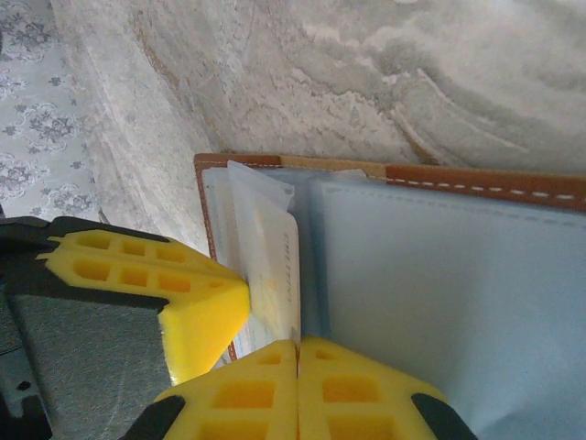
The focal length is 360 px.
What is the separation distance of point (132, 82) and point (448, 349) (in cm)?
23.0

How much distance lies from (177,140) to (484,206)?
160mm

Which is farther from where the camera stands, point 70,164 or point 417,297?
point 70,164

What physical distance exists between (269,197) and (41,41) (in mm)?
525

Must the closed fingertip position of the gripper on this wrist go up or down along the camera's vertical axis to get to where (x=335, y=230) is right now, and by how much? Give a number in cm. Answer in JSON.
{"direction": "up", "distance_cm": 3.3}

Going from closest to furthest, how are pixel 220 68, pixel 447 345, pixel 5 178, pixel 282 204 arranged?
pixel 447 345 → pixel 282 204 → pixel 220 68 → pixel 5 178

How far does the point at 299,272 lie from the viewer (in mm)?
93

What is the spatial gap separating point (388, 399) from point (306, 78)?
2.97 inches

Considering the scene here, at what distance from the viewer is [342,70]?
0.081 m

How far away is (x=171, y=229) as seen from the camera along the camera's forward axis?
9.24 inches

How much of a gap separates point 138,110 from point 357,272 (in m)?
0.201

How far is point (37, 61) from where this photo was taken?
0.456 metres

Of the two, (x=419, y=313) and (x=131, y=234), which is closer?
(x=419, y=313)

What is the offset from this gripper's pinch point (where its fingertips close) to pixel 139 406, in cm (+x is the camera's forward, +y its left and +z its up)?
(1.2, 4.7, -2.0)

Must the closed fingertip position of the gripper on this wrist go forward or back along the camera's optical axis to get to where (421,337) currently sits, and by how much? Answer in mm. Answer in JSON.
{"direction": "back", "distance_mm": 23}

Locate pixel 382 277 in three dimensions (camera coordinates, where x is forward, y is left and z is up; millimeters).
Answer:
(75, -18, -12)

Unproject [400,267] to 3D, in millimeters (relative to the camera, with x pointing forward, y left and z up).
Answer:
(71, -21, -9)

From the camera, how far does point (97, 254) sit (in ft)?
0.365

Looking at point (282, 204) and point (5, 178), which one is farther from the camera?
point (5, 178)

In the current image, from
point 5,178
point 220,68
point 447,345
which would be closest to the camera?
point 447,345

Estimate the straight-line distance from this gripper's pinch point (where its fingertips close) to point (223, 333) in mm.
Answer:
37

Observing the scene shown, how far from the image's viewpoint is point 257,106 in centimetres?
11.4

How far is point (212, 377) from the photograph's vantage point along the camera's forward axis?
0.071 m

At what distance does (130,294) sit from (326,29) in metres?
0.085

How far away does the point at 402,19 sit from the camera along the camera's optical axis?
6.6 cm

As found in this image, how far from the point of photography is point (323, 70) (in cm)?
8.6

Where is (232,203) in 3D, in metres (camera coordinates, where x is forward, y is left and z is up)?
(0.129, 0.022, 0.006)
